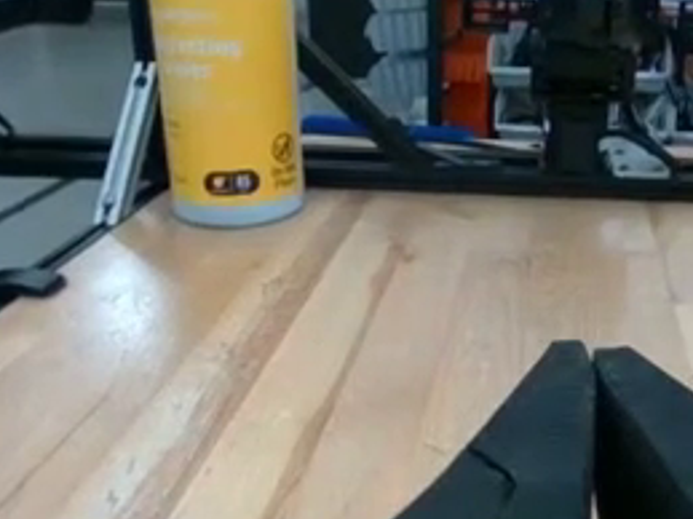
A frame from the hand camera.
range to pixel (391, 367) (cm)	47.7
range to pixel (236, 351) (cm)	50.1
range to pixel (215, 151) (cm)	65.3
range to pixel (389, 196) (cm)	73.7
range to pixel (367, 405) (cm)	44.5
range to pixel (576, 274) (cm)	58.1
